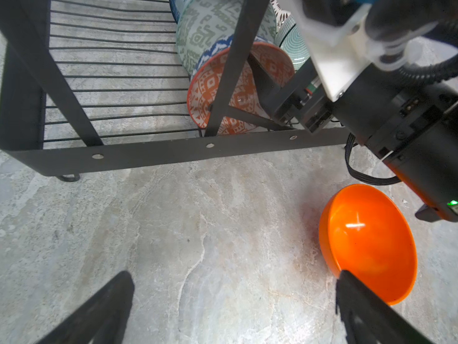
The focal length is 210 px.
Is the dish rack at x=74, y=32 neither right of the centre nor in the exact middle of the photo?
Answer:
Yes
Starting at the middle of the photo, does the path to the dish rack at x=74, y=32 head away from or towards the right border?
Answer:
Away from
